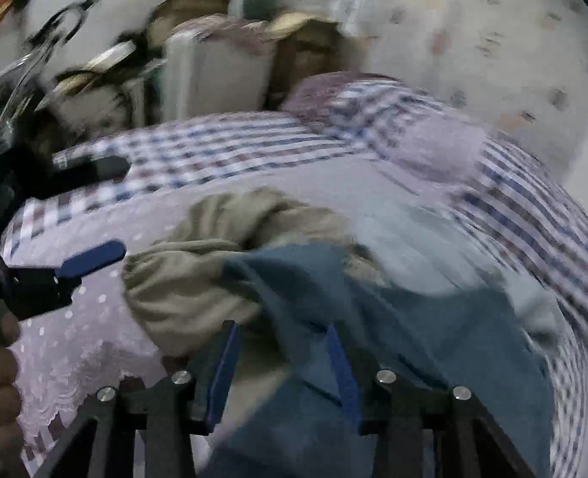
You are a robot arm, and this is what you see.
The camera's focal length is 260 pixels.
Prompt: Is the surface at <365, 375> more remote from the camera than the surface at <332, 60>? Return a boolean.
Response: false

Prompt: In this photo, does the surface at <444, 157> lie less than 41 centimeters from the point the shot was taken from? Return a boolean.
Response: false

Prompt: Along the viewing direction, how far away is the surface at <178, 234>, in cm? Answer in a sentence.
Response: It's 24.8 centimeters away.

